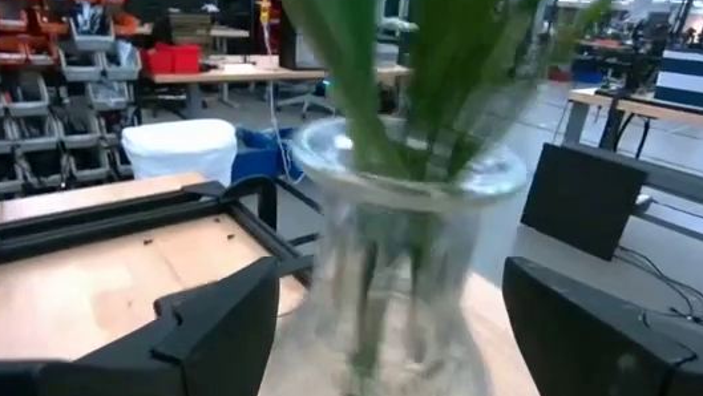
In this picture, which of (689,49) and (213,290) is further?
(689,49)

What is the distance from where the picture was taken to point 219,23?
11.559ft

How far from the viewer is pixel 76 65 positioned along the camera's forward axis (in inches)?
70.58

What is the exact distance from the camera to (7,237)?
1.677 ft

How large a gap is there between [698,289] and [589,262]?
0.489m

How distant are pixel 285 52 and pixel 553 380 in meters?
2.530

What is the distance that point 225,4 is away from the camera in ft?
11.486

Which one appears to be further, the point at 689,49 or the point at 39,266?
the point at 689,49

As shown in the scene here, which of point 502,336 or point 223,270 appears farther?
point 223,270

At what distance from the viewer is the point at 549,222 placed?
253.8 cm

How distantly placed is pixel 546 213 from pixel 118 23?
2.418 meters

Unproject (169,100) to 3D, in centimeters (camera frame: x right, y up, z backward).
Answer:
(-99.4, 53.4, -234.4)

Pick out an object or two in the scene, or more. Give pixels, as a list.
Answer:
- clear glass vase (405, 278)

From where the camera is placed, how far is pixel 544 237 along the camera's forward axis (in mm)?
2543

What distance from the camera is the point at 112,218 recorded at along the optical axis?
0.573 metres

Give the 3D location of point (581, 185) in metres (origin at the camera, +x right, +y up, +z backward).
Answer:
(1.254, 0.069, -2.354)

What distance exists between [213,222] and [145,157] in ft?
3.562

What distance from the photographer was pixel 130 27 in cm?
188.4
